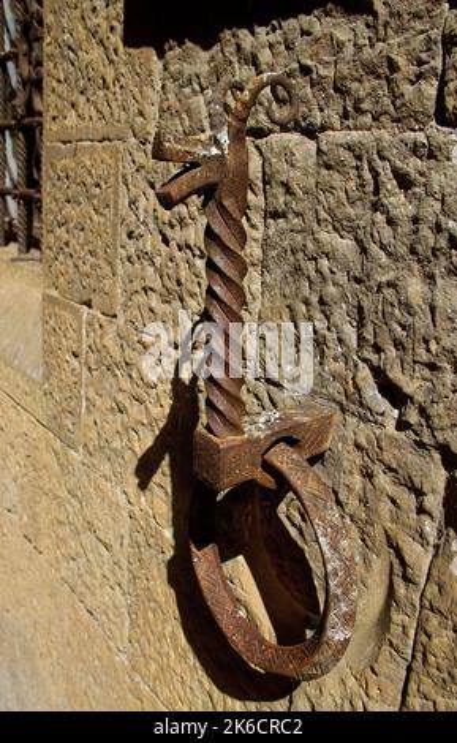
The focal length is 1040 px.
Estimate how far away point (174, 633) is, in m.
1.10
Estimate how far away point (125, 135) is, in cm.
106.4
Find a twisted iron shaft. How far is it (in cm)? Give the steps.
Location: (223, 231)
Edges: (220, 437), (223, 82)
Size in pixels = sqrt((223 - 220)^2 + (437 - 82)^2) = 355 px
True size: about 27.1 cm
Depth = focal length * true size / size in pixels = 1040 * 27.1 / 355 = 79.4 cm
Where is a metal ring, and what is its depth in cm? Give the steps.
Location: (334, 566)
Edges: (280, 674), (302, 456)
Size in pixels = sqrt((302 - 280)^2 + (674 - 456)^2) = 219 px
True size: about 16.9 cm
Depth = focal length * true size / size in pixels = 1040 * 16.9 / 219 = 80.3 cm
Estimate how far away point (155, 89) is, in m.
1.00
